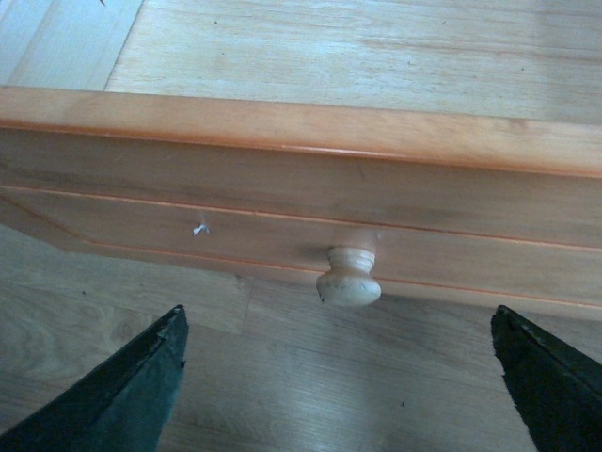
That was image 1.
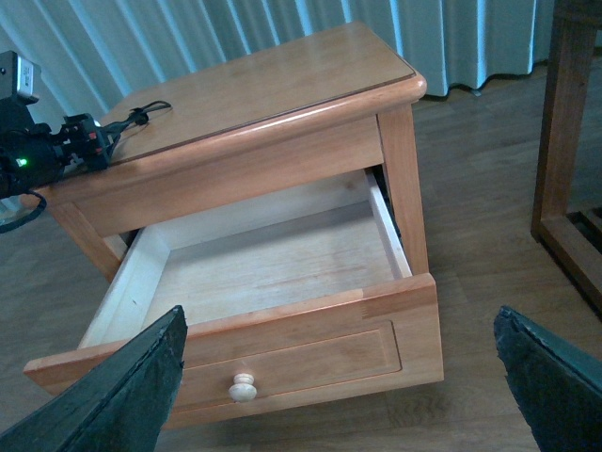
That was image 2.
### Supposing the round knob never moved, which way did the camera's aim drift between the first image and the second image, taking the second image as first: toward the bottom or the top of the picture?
The bottom

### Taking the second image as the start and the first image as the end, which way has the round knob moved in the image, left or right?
Right

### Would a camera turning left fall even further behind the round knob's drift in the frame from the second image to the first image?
Yes

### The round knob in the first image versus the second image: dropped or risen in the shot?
Risen

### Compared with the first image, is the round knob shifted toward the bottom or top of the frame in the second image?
Bottom

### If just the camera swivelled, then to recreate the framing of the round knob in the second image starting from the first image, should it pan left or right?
Right

